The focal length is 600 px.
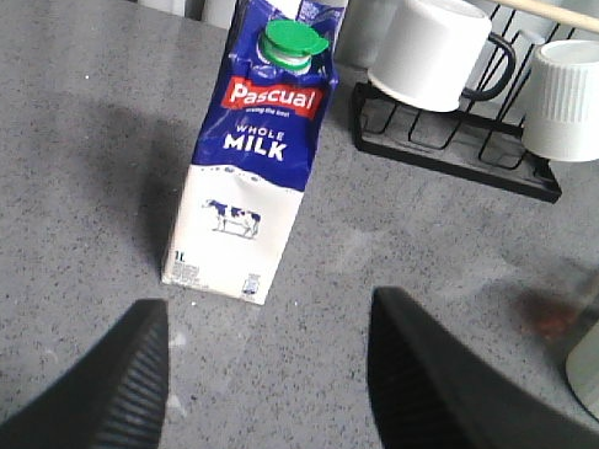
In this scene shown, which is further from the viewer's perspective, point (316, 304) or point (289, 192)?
point (316, 304)

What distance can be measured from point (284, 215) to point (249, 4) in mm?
129

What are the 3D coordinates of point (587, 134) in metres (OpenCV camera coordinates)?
(0.272, -0.085, 0.576)

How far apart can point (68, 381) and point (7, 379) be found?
0.958ft

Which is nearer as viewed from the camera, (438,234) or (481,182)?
(438,234)

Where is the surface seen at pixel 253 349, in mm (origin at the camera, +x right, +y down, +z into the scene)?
(-30, 82, 403)

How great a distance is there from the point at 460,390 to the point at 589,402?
415 mm

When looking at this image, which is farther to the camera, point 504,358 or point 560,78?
point 560,78

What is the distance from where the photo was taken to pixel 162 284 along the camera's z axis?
0.418 metres

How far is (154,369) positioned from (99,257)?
0.335m

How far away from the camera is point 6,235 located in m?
0.411

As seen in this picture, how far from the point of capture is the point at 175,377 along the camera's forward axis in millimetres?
371

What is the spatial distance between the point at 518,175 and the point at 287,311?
0.362 metres

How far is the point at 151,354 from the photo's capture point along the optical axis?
0.103m

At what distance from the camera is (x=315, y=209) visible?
53.1 cm

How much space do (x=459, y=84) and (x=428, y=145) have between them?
113 mm

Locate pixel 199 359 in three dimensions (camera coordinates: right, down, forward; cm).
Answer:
(-6.3, 8.4, 38.6)

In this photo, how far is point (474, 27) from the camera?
525 millimetres

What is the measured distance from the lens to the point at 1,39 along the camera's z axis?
1.908 feet

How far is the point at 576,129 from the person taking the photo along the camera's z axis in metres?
0.575

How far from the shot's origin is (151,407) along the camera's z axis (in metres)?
0.103

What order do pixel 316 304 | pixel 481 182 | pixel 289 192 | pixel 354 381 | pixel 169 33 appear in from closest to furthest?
pixel 289 192, pixel 354 381, pixel 316 304, pixel 481 182, pixel 169 33

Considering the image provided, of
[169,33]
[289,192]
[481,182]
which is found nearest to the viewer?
[289,192]
